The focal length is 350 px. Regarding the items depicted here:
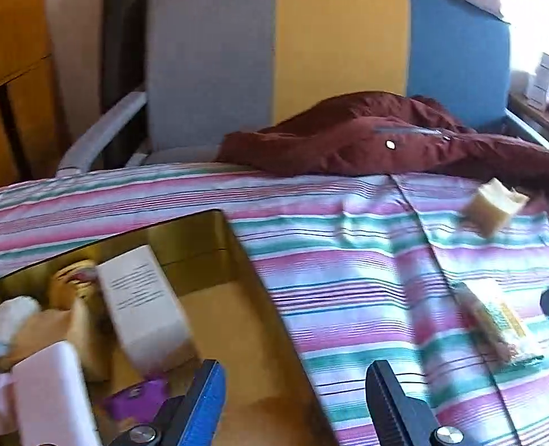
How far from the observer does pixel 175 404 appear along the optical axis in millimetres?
83

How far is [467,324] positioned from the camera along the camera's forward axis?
10.92 inches

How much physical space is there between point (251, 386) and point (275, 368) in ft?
0.077

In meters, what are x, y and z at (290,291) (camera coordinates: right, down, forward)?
(0.014, 0.063, 0.315)

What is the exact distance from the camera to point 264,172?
488 millimetres

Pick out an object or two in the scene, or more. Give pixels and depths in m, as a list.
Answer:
- white block (51, 397): 0.166 m
- gold tray (241, 253): 0.294 m
- white box (145, 310): 0.237 m

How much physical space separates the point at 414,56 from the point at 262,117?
0.483m

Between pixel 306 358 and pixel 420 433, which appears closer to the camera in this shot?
pixel 420 433

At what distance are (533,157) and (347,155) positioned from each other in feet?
1.080

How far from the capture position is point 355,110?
1.798 ft

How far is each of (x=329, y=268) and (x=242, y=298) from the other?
0.294 feet

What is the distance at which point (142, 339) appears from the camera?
22.0cm

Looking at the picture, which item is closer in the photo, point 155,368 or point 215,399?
point 215,399

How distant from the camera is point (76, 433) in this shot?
15.4 cm

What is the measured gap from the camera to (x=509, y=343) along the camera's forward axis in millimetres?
236

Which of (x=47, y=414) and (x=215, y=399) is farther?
(x=47, y=414)

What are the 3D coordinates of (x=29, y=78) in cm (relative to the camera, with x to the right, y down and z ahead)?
(-87.8, -55.8, 94.6)

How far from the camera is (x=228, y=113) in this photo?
98.1 cm
